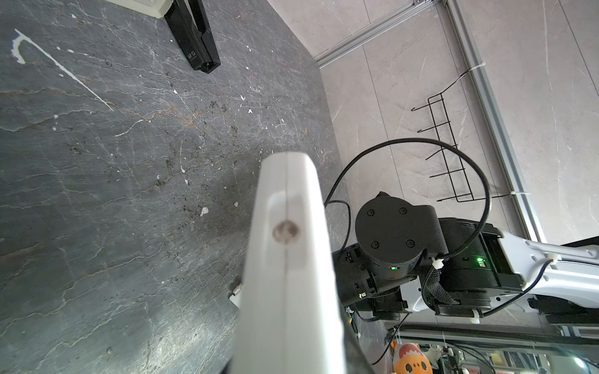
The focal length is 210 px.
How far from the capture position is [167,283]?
0.662 ft

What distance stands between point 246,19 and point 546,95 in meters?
0.828

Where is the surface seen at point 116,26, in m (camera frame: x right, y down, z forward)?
(-0.190, -0.147, 0.217)

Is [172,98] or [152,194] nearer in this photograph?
[152,194]

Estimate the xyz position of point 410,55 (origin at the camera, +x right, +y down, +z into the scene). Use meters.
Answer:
(0.402, -0.411, 0.757)

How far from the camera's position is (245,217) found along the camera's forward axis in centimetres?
30.9

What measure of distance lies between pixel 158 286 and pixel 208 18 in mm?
371

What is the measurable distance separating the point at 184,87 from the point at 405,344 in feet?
3.186

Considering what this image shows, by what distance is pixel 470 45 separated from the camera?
2.147 feet

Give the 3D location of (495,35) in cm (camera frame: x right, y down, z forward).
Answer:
(60.6, -41.0, 64.6)

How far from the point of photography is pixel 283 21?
0.637m

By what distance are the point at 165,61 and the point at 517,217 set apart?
0.898 metres

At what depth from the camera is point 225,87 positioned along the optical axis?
1.116ft

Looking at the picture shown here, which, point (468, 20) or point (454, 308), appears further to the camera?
point (468, 20)

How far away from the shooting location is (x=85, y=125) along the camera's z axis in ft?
0.581

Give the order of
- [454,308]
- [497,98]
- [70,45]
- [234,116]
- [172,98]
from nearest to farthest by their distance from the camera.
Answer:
[70,45], [454,308], [172,98], [234,116], [497,98]

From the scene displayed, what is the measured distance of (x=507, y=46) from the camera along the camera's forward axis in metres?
0.632

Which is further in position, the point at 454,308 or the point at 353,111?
the point at 353,111

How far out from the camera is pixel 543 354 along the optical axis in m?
0.556

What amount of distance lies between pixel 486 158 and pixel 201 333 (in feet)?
2.716

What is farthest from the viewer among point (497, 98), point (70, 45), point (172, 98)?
point (497, 98)

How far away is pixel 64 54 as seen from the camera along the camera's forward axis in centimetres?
17.6
